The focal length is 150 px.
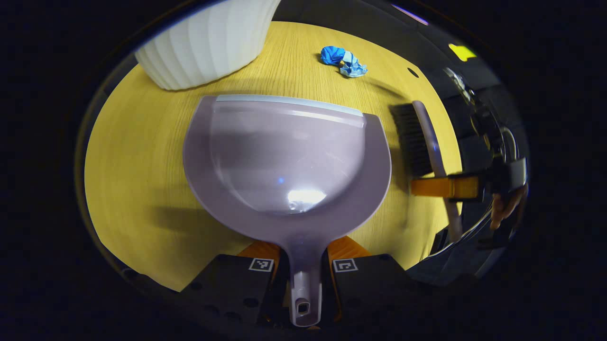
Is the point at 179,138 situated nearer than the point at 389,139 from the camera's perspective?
Yes

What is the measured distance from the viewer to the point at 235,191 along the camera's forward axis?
0.140 m

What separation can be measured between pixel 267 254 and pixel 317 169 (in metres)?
0.106

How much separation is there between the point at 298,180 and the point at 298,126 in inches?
2.60

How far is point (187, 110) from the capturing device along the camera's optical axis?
135 millimetres

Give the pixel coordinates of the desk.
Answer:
(142, 189)

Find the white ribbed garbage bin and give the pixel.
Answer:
(204,42)

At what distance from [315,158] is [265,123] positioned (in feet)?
0.226

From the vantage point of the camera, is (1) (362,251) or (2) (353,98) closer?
(1) (362,251)

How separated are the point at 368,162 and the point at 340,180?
0.041 metres

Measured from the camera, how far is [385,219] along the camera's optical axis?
7.46 inches

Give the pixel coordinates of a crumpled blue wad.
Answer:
(331, 56)

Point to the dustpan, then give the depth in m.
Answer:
(284, 166), 0.154 m

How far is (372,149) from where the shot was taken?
16.1 cm

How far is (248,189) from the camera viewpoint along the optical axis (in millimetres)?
143

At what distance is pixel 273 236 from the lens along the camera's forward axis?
11.0 centimetres

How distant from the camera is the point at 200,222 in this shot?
13.2 cm

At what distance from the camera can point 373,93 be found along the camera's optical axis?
8.37 inches

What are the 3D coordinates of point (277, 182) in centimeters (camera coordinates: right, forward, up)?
(-2.6, 15.1, -1.0)

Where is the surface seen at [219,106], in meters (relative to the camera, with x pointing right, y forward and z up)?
(-0.093, 0.136, 0.086)
